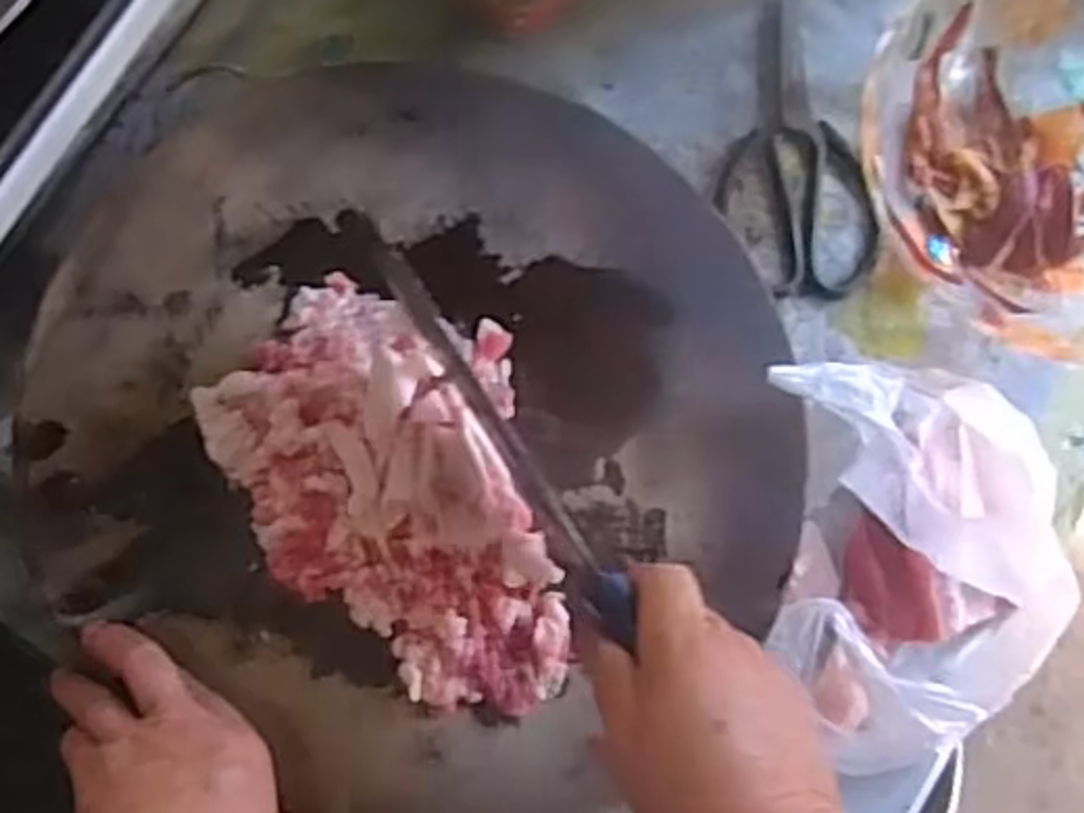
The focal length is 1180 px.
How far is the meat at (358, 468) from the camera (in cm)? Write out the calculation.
Endpoints: (293, 295), (554, 698)
True span: about 21.9 cm
Apparent span = sqrt((554 - 293)^2 + (698 - 295)^2) = 480 px
Depth = focal length * true span / apparent span = 1180 * 21.9 / 480 = 53.8 cm
